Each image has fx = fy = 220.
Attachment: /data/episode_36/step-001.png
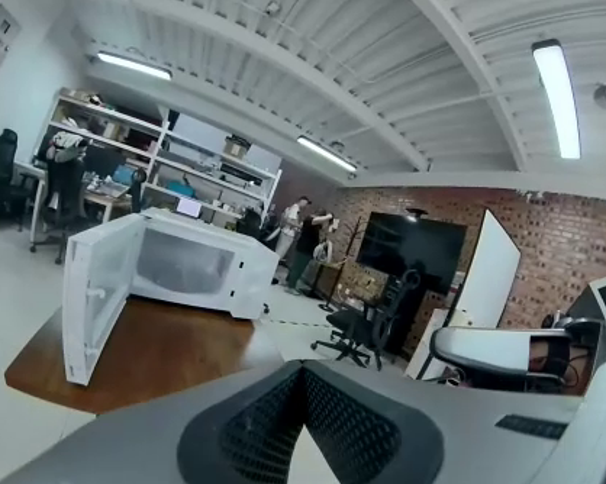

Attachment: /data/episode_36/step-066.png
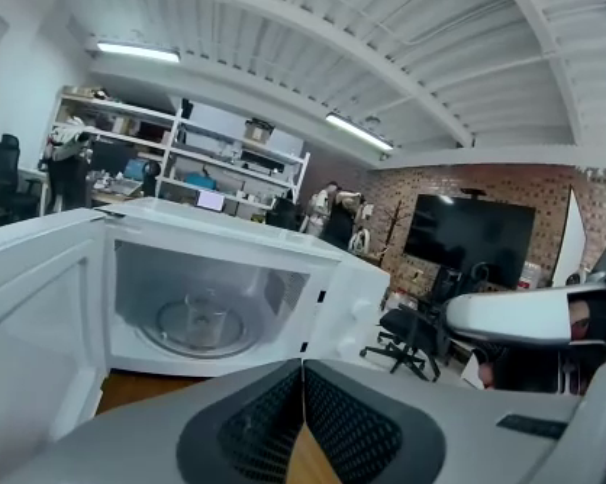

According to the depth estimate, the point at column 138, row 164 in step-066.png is 1.96 m from the camera.
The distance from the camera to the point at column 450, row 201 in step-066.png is 2.00 m.
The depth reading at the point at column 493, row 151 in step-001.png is 2.12 m.
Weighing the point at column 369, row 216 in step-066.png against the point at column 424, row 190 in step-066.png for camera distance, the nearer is the point at column 424, row 190 in step-066.png.
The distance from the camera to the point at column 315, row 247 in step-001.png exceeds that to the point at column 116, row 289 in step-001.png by 3.53 m.
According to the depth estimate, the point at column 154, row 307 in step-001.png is 0.54 m from the camera.
